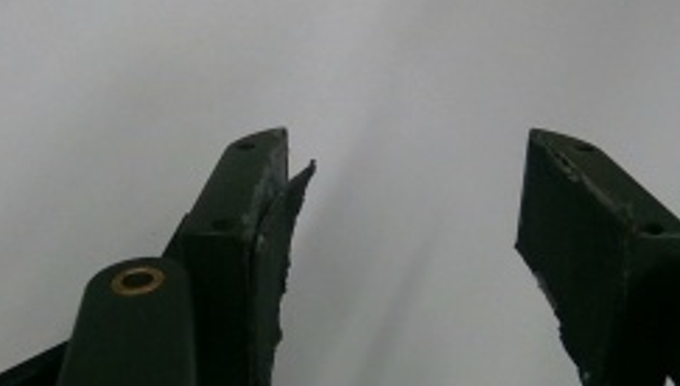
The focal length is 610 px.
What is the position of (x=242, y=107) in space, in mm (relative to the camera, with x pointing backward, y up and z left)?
(-195, 28, 32)

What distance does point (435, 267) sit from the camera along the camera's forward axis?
0.592ft

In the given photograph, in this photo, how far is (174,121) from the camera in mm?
191

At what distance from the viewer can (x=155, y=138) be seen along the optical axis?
18.8 cm

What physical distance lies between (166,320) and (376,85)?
0.499ft

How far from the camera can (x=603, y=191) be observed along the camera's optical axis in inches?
3.21

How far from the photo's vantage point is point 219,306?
0.249 ft

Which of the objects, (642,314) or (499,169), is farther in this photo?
(499,169)

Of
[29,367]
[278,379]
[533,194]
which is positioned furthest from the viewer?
[278,379]

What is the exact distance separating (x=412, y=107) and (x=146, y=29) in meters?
0.094

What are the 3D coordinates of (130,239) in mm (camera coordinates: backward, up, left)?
(-174, -13, 59)

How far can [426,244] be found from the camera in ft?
0.601

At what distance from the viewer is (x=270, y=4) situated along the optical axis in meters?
0.214

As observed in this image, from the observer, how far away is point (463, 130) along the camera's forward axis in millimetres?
201

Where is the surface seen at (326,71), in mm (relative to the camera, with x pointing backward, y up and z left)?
(-205, 42, 5)

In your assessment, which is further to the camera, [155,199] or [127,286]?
[155,199]

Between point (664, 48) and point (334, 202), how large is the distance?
0.146m

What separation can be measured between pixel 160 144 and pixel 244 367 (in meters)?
0.123

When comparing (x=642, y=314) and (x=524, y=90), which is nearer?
(x=642, y=314)

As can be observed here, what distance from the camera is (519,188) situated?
7.65 inches

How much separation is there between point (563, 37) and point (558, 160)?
151 millimetres

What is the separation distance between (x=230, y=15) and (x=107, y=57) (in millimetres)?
44

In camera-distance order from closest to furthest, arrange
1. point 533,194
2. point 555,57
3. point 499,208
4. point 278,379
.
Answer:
point 533,194
point 278,379
point 499,208
point 555,57
